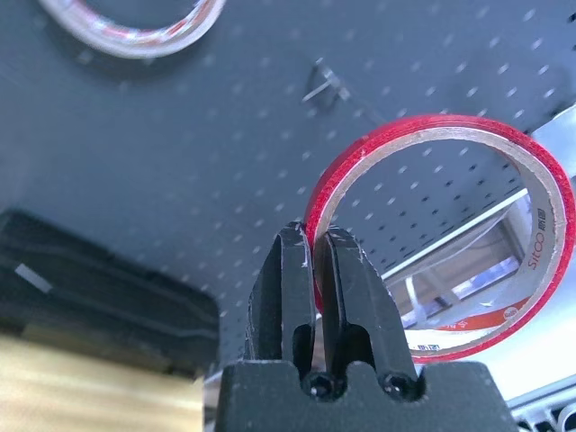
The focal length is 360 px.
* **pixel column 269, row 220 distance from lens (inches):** 12.8
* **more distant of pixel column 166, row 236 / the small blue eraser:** not in this picture
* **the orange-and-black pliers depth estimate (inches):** not found
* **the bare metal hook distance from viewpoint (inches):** 10.0
